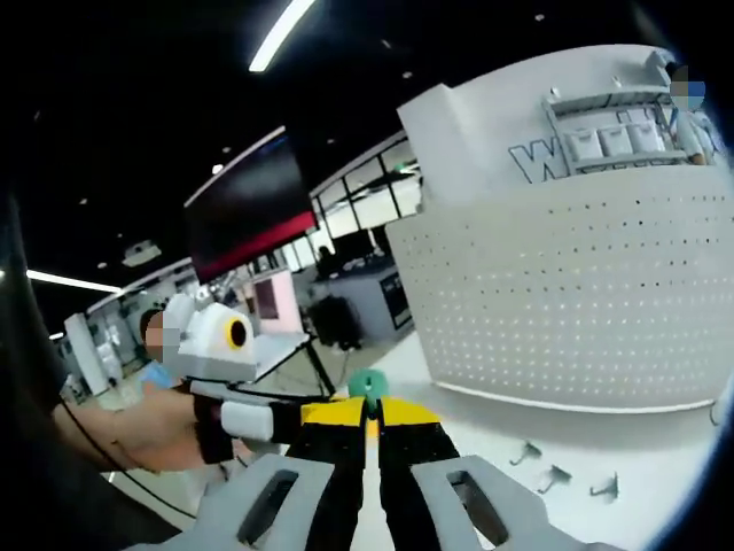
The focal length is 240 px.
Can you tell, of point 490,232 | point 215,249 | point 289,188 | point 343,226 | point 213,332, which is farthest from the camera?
point 343,226

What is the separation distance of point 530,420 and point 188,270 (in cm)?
657.3

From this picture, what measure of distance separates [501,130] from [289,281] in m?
2.65

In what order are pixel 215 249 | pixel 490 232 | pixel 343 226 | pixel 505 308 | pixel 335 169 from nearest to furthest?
pixel 490 232
pixel 505 308
pixel 215 249
pixel 335 169
pixel 343 226

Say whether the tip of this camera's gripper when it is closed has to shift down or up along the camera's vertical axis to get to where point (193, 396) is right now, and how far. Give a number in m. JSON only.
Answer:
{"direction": "down", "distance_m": 0.025}

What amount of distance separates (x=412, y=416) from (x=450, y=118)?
2.88 metres

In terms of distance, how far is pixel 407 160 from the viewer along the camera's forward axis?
347.1 centimetres

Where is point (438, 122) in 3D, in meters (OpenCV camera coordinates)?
(0.758, -1.820, 2.213)

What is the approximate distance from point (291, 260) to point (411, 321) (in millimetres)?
4118

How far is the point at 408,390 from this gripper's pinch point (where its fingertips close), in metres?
0.46

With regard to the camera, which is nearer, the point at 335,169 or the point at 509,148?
the point at 509,148

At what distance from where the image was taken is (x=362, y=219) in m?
4.64

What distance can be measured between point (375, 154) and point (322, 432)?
4.34m

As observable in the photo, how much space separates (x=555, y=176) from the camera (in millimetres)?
1772

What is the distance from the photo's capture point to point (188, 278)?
15.662 ft

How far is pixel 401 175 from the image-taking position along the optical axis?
12.011 ft

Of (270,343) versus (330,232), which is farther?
(330,232)

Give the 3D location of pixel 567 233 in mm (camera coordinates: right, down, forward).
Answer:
(243, -63, 224)

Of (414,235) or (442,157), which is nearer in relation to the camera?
(414,235)

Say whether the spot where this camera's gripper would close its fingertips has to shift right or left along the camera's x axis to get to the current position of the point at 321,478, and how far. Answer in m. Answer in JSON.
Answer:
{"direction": "left", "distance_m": 0.024}

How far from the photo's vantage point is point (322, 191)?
16.548 ft

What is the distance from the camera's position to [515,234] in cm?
28.0

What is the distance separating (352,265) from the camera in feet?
10.22

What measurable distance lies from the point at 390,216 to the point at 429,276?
3.92 m

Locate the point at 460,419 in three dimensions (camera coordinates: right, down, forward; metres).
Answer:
(0.168, 0.254, 0.385)

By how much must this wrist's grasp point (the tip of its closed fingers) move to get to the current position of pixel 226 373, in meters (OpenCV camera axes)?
(-0.124, 0.014, 0.029)

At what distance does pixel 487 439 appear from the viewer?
315 mm
